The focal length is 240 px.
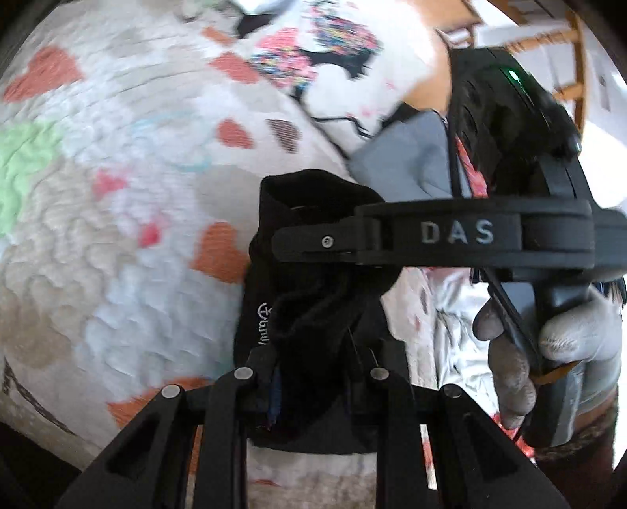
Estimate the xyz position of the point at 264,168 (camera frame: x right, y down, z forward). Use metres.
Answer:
(-0.064, -0.113, 0.299)

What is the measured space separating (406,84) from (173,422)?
65.8 centimetres

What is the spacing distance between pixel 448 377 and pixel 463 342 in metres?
0.131

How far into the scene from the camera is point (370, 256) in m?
0.070

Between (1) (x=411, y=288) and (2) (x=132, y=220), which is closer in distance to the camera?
(2) (x=132, y=220)

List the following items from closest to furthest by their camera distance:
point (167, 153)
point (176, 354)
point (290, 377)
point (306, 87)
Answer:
point (290, 377) → point (176, 354) → point (167, 153) → point (306, 87)

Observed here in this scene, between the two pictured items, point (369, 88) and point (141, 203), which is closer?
point (141, 203)

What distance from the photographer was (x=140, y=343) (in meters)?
0.112

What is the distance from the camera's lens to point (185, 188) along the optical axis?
185 millimetres

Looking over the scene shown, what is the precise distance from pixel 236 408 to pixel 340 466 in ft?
0.784

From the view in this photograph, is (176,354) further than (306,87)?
No

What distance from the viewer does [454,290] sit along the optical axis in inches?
27.94

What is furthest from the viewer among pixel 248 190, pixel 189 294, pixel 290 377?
pixel 248 190

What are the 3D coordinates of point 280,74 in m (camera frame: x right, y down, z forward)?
(-0.063, -0.348, 0.370)

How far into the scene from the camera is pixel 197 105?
9.04 inches

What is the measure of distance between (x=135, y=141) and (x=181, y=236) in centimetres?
10.1

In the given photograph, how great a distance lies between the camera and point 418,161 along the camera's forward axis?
0.530 metres

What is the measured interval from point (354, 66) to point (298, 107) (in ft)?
0.491

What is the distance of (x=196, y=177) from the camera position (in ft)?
0.659

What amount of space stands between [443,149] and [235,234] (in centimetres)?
55.6

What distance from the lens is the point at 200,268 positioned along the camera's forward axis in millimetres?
171

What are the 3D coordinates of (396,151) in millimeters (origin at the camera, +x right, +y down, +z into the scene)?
(195, -242, 511)

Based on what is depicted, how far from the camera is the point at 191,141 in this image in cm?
20.9
